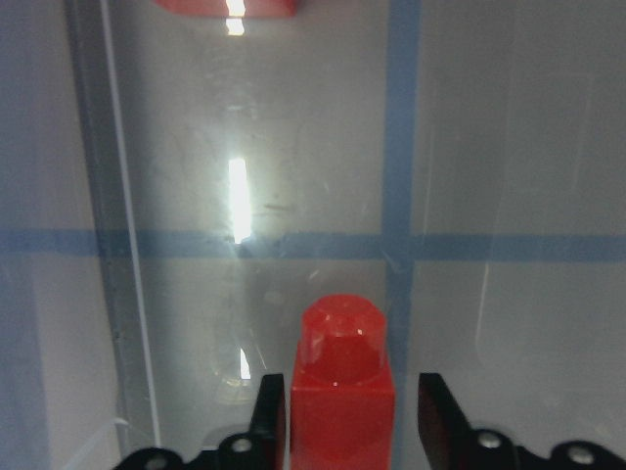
farther of pixel [347, 256] and the block at [342, 393]: pixel [347, 256]
